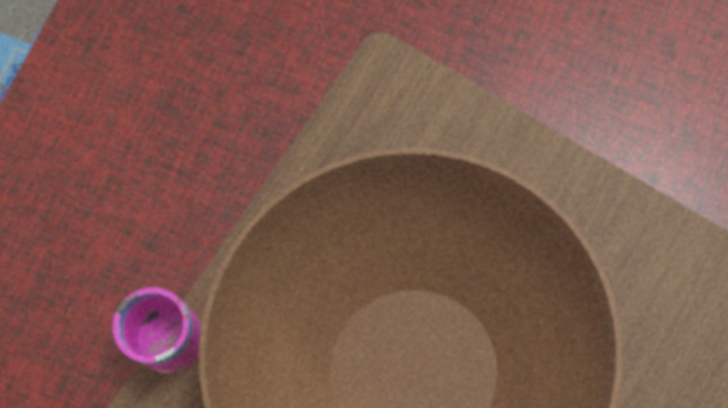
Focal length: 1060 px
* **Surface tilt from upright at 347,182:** 17°
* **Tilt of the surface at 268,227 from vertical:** 12°
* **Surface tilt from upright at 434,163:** 10°
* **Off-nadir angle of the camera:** 18°
